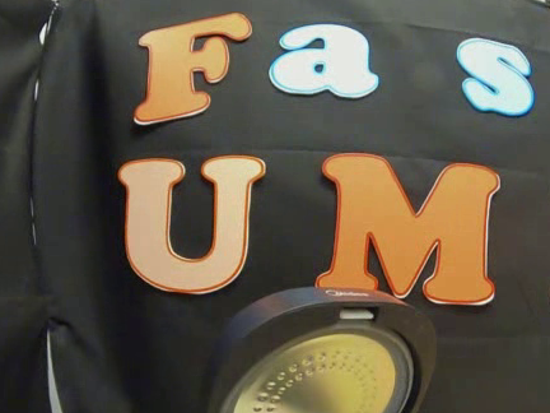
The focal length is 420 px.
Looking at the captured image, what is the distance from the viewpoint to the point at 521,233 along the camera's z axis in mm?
728

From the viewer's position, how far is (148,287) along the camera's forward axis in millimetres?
821

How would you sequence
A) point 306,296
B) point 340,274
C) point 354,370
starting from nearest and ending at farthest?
point 306,296, point 354,370, point 340,274

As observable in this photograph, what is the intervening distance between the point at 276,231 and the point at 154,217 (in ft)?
0.86

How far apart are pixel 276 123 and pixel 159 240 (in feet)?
1.20

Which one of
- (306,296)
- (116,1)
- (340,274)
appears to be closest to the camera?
(306,296)

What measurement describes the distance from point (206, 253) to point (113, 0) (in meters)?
0.87

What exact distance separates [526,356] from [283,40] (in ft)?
3.11

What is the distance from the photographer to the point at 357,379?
0.34 m

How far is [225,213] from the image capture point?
0.80 m

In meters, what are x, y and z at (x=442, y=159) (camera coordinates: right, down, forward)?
(0.334, -0.116, 0.771)

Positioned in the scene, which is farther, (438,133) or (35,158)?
(35,158)

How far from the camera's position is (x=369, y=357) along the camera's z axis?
1.102ft

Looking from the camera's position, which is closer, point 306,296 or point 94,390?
point 306,296

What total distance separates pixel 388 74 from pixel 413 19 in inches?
8.45

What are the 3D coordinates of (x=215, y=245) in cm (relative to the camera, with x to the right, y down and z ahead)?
(-11.7, 8.5, 79.4)

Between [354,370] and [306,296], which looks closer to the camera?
[306,296]

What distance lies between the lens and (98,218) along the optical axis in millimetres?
869

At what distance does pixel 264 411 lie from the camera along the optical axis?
0.31 meters

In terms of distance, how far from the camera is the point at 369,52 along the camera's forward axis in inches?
33.56

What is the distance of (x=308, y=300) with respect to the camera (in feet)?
0.97

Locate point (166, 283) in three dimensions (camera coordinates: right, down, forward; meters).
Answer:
(-0.226, 0.176, 0.804)

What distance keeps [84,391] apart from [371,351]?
31.29 inches
